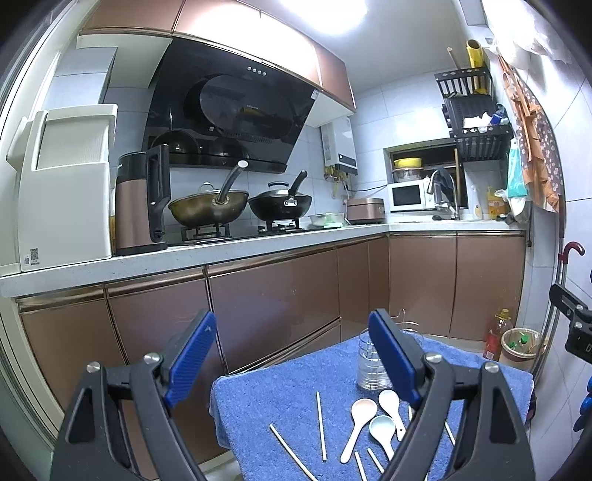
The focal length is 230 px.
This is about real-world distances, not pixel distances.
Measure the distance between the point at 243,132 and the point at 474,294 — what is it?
1504mm

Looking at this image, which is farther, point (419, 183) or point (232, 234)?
point (419, 183)

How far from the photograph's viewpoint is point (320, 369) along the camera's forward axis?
53.3 centimetres

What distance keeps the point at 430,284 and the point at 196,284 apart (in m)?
1.267

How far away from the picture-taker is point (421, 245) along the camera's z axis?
1.207m

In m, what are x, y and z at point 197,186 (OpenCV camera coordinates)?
(-0.492, -0.324, 1.075)

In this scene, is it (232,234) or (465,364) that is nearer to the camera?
(465,364)

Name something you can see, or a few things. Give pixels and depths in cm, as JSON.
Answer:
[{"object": "brown kettle", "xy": [139, 207], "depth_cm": 44.9}, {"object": "brass wok", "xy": [207, 211], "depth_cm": 74.3}, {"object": "black hood", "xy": [229, 111], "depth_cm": 82.0}, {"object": "pale worktop", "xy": [259, 248], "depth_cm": 64.4}, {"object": "black wok", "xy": [279, 207], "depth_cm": 101.3}]

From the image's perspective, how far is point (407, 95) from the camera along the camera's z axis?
150.7cm

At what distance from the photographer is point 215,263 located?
0.555 m

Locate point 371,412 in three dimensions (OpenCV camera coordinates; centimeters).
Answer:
(15.0, 31.2, 33.3)

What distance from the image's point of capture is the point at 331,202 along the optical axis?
1.875 m

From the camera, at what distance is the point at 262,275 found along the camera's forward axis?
0.664 metres

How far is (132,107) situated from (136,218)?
81.8cm

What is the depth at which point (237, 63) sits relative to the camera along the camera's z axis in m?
0.747

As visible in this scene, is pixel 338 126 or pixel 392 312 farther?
pixel 338 126

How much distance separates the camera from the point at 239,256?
59.9 cm

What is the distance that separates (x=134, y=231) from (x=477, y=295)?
1559mm
